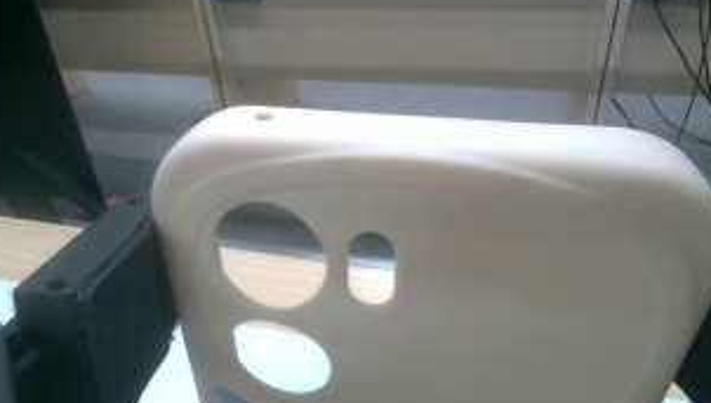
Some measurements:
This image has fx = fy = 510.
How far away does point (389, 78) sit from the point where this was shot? 1.589m.
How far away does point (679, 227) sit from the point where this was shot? 0.066m.
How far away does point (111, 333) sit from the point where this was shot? 0.071m.
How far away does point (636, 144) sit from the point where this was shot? 0.068m.
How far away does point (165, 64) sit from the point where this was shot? 1.749m.
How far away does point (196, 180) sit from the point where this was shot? 0.076m.
